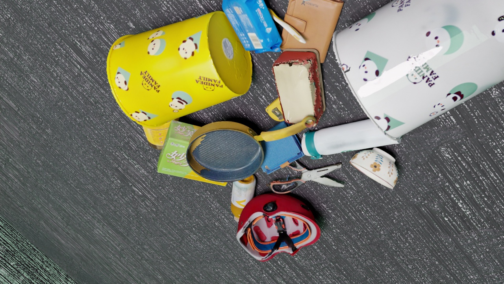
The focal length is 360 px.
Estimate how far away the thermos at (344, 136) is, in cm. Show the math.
Edge pixels: (302, 150), (388, 135)
Physical span across the line of sight ~ 20.3 cm
Apparent span = sqrt((388 - 302)**2 + (150 - 135)**2) = 87 px
Depth = focal length * physical span / apparent span = 360 * 20.3 / 87 = 84.0 cm
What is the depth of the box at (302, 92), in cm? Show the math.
Edge pixels: (286, 50), (296, 123)
Physical span across the line of sight ~ 16.2 cm
Apparent span = sqrt((296 - 286)**2 + (123 - 50)**2) = 74 px
Depth = focal length * physical span / apparent span = 360 * 16.2 / 74 = 78.8 cm
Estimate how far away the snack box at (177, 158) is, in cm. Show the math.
Edge pixels: (157, 168), (227, 183)
Physical span across the line of sight ~ 20.2 cm
Apparent span = sqrt((227 - 157)**2 + (183 - 168)**2) = 72 px
Depth = focal length * physical span / apparent span = 360 * 20.2 / 72 = 101.0 cm
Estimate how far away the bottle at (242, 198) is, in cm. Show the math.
Edge pixels: (243, 179), (238, 220)
Physical span across the line of sight ~ 12.8 cm
Apparent span = sqrt((243 - 238)**2 + (220 - 179)**2) = 41 px
Depth = focal length * physical span / apparent span = 360 * 12.8 / 41 = 112.4 cm
